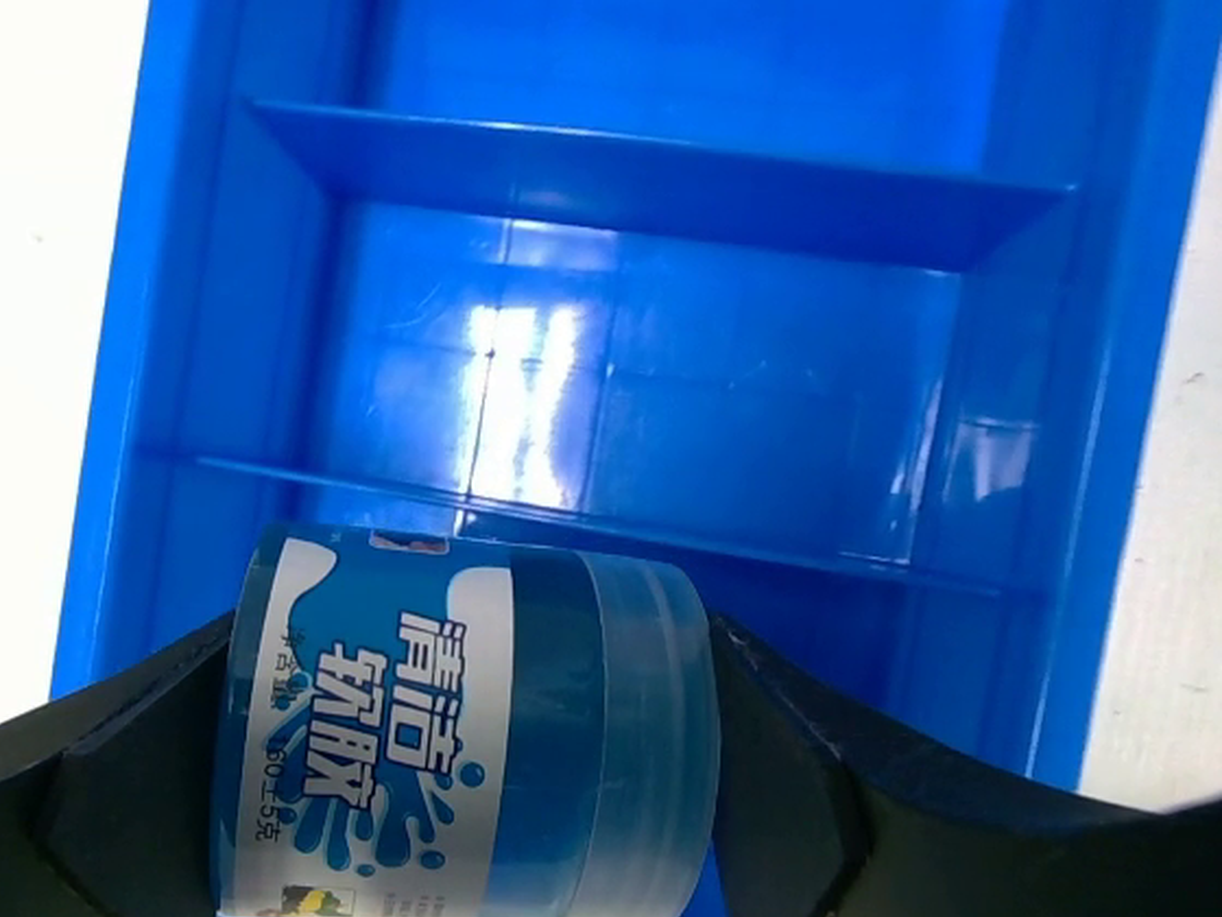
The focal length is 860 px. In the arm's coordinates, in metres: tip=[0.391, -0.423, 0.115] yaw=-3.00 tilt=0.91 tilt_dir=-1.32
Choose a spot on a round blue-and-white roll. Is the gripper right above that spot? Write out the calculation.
Round blue-and-white roll: pixel (470, 745)
Where the gripper would land: (476, 628)
Offset right in the picture ≈ 0.007 m
Offset up in the picture ≈ -0.011 m
Picture right, in the arm's axes = (cos(yaw), sin(yaw)) = (cos(-3.00), sin(-3.00)) = (-0.990, -0.141)
Picture up, in the arm's axes = (-sin(yaw), cos(yaw)) = (0.141, -0.990)
Move = offset right * picture right + offset up * picture up = 0.007 * (-0.990, -0.141) + (-0.011) * (0.141, -0.990) = (-0.008, 0.010) m
Target = tip + move = (0.391, -0.423) + (-0.008, 0.010) = (0.383, -0.413) m
Distance to move = sqrt((-0.008)^2 + 0.010^2) = 0.013 m
Lined up (within 0.02 m)? 0.013 < 0.02, so yes
